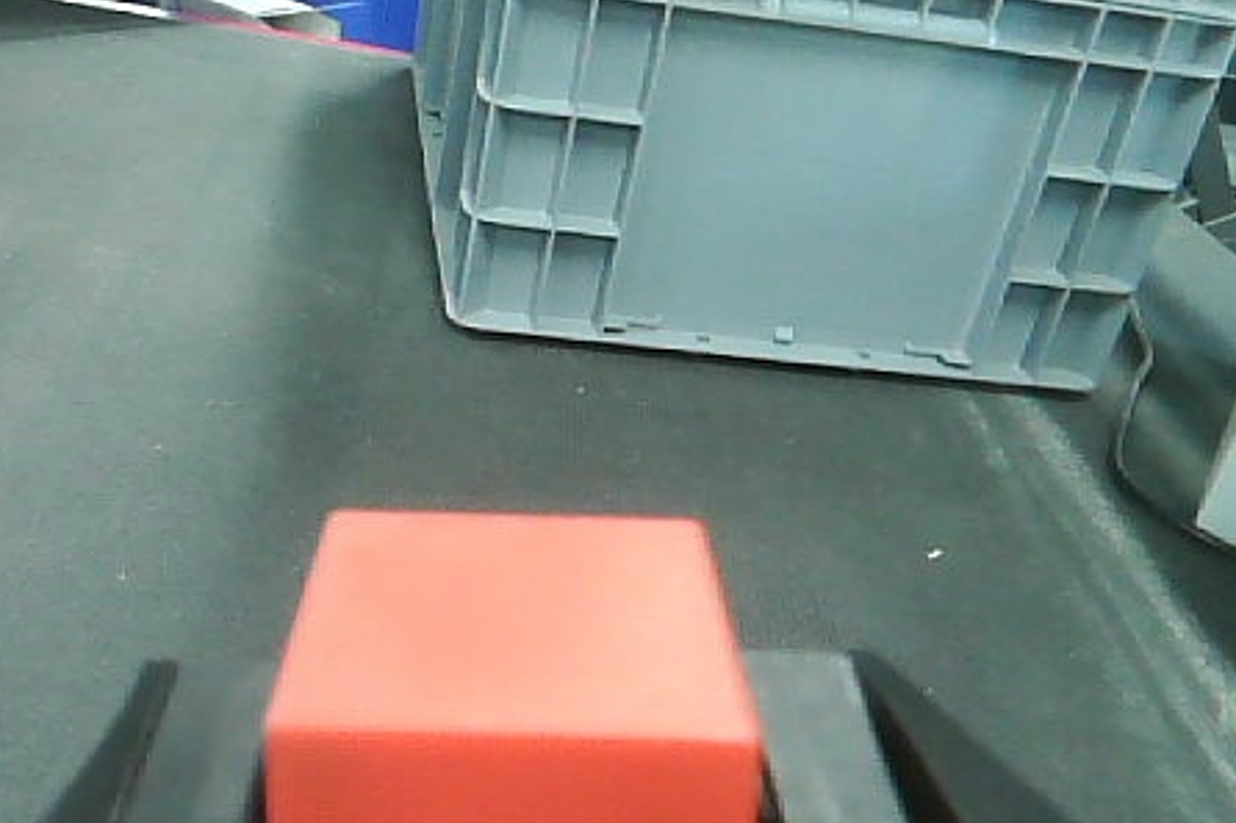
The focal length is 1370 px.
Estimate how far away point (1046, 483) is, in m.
0.717
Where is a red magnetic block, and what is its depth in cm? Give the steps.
Pixel: (514, 785)
Opposite edges: (264, 798), (760, 798)
Apparent span = 760 - 264 = 496 px
True span ~ 3.2 cm
Distance from the camera = focal length * true span / apparent span = 1370 * 3.2 / 496 = 8.8 cm
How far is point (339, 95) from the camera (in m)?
1.143
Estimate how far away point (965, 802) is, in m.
0.085
